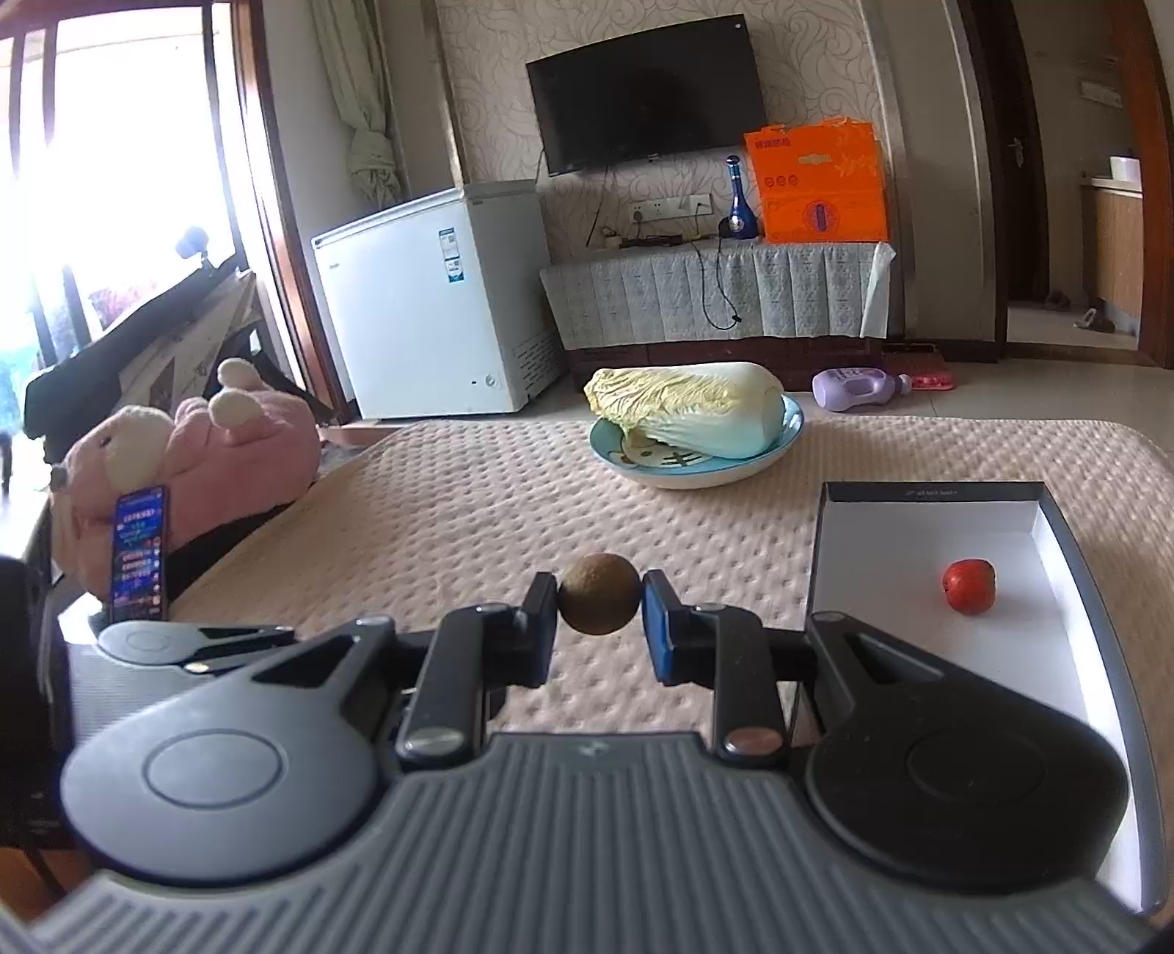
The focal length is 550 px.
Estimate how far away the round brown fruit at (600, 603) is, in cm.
14.6
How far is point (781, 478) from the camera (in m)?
0.45
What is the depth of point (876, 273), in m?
1.45
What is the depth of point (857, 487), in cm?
34.8
